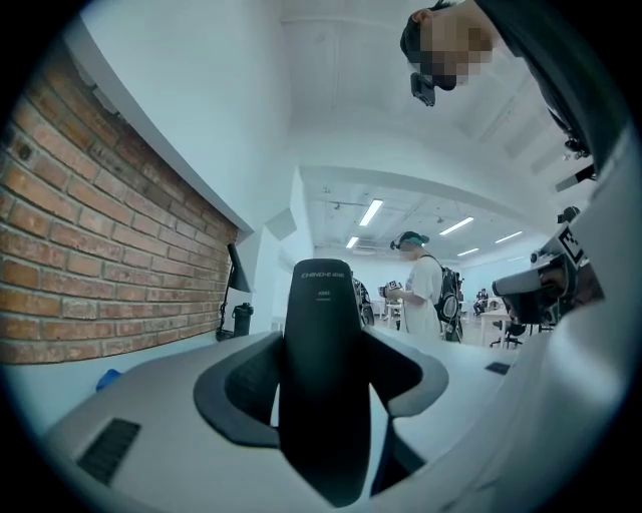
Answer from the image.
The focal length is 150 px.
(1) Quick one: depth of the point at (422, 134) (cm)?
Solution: The point at (422, 134) sits about 133 cm away.
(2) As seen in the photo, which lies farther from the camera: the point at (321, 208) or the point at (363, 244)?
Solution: The point at (363, 244) is further away.
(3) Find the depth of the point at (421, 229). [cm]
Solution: 433 cm or so.
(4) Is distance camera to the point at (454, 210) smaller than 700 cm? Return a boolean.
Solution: true
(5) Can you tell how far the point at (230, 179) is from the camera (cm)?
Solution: Roughly 63 cm.
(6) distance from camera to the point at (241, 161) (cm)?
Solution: Roughly 69 cm.
